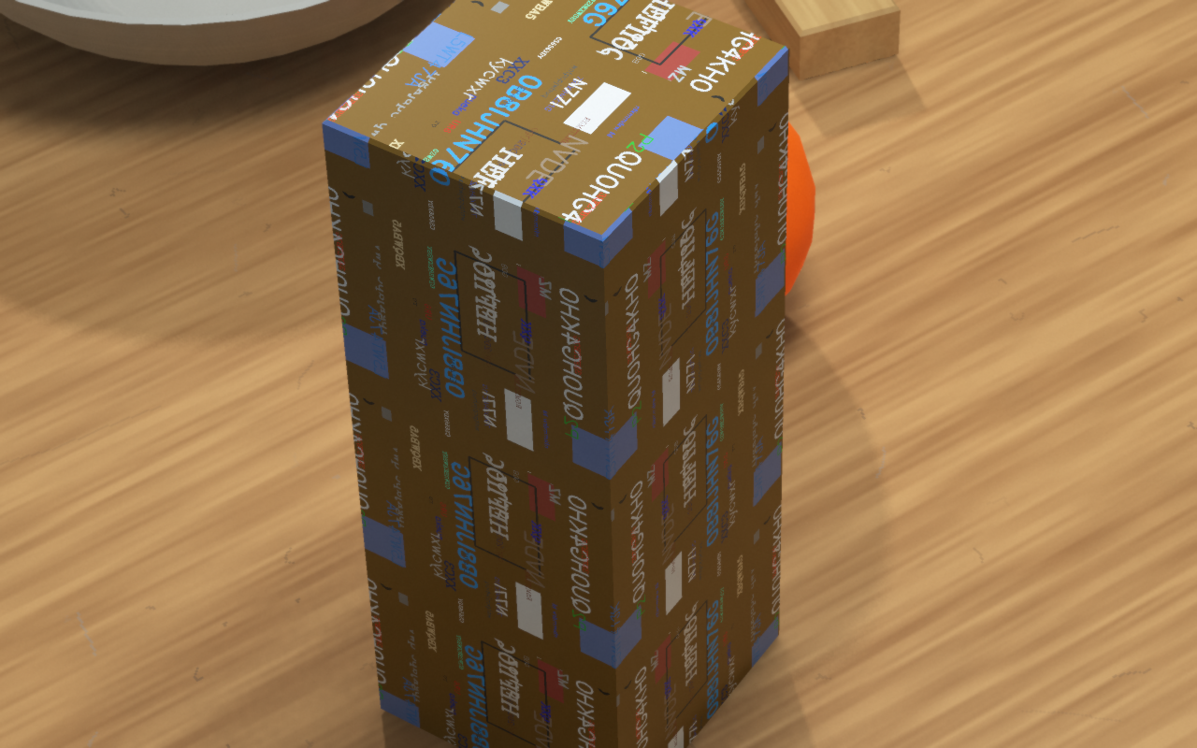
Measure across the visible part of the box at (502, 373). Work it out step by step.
Physical span ~ 9.9 cm
Endpoints: (347, 373), (783, 373)
Span in the image = 783 - 347 = 436 px
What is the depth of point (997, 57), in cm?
102.1
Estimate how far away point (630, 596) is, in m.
0.774
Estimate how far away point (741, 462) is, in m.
0.800
